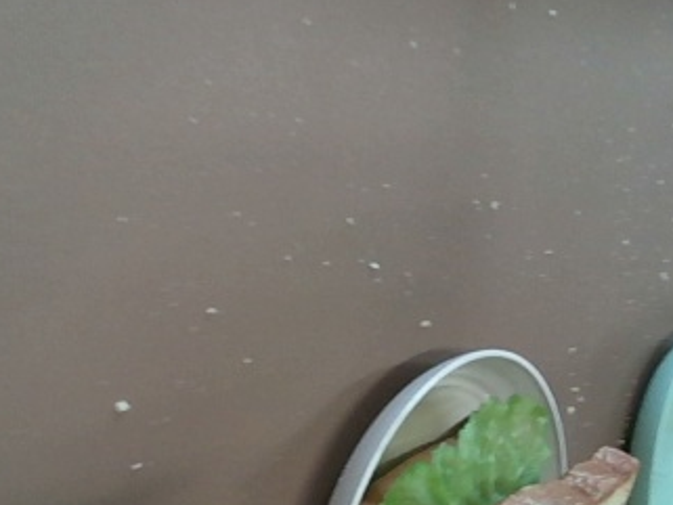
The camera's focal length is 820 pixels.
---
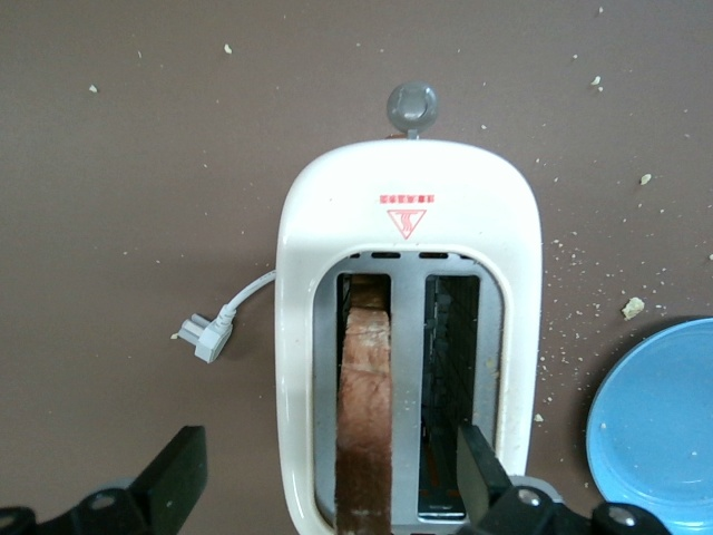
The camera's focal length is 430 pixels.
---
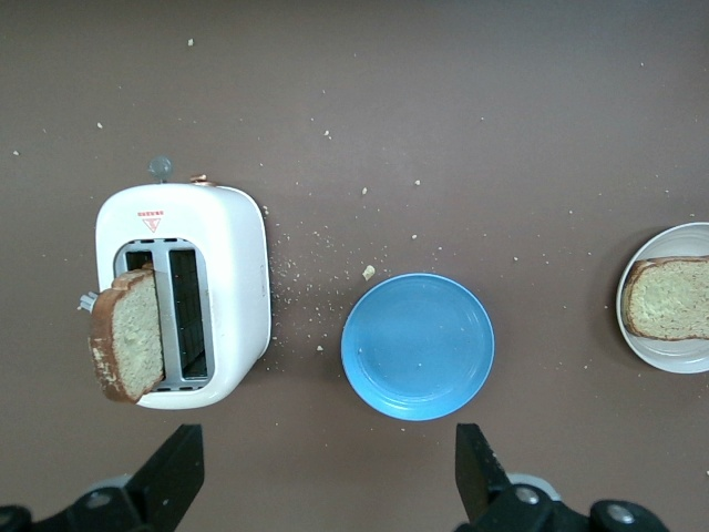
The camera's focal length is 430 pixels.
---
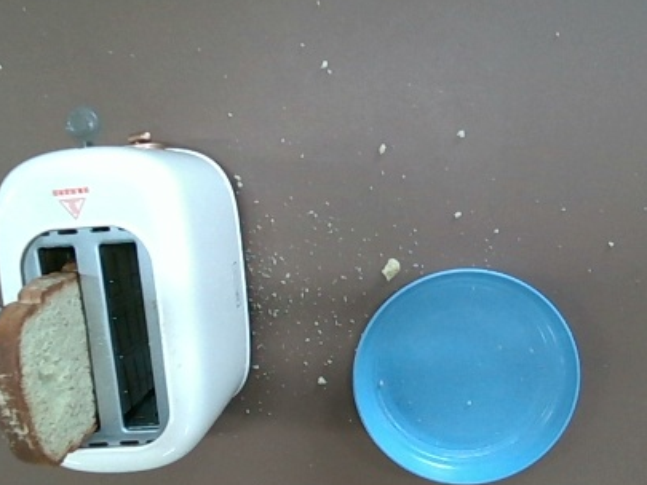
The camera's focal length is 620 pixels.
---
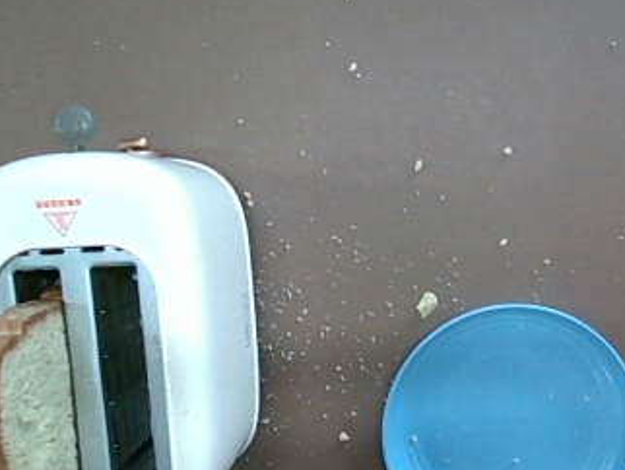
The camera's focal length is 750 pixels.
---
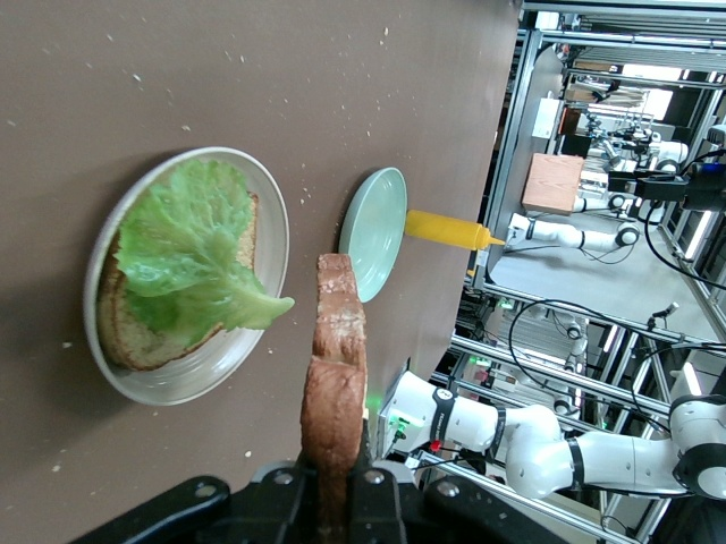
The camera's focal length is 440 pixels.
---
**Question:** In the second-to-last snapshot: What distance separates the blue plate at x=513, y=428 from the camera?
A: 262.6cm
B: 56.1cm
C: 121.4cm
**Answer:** B

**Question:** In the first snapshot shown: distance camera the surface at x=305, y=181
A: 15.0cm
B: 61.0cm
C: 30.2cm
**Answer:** C

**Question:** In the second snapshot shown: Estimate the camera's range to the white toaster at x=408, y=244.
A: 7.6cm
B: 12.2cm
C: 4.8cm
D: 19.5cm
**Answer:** D

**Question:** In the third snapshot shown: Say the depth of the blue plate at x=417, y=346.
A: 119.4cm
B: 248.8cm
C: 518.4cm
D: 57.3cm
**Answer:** D

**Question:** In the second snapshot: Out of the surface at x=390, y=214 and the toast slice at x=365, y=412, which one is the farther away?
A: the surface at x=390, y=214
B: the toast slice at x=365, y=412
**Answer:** A

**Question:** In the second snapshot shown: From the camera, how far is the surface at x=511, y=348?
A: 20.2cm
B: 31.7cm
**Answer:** A

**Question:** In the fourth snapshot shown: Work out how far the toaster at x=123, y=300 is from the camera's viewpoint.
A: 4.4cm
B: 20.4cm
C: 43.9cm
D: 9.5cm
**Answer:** C

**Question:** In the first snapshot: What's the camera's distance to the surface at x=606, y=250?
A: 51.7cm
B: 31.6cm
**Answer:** A

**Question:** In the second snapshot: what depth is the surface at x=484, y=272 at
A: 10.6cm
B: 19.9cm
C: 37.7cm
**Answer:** B

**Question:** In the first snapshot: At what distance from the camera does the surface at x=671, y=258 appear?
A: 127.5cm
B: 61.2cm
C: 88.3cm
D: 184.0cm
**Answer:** B

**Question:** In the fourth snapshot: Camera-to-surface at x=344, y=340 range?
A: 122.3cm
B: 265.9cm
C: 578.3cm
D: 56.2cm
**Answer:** D

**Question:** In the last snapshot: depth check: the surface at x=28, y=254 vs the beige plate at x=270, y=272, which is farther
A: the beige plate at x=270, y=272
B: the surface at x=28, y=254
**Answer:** A

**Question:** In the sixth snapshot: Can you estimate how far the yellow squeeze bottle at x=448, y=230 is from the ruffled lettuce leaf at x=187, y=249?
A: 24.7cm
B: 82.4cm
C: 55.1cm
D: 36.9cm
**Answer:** C

